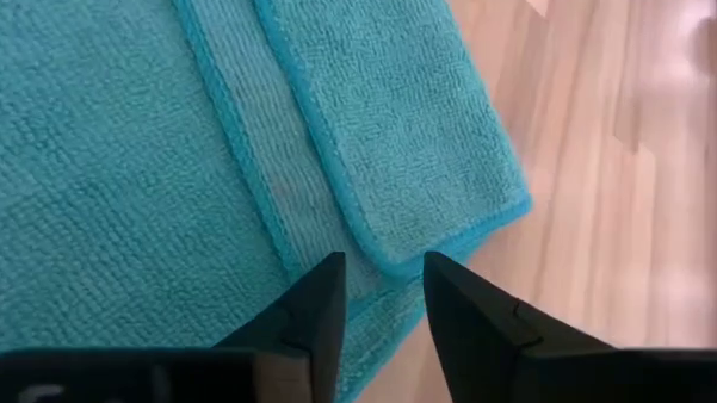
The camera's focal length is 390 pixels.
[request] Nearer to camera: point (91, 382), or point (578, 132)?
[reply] point (91, 382)
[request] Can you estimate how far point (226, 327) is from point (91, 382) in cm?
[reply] 6.9 centimeters
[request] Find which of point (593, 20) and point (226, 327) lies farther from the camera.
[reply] point (593, 20)
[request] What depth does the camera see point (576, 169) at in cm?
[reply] 19.5 centimeters
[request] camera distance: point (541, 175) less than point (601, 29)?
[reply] yes
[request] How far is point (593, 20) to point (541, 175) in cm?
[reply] 11.7 centimeters
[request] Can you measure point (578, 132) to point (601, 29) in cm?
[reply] 7.9 centimeters
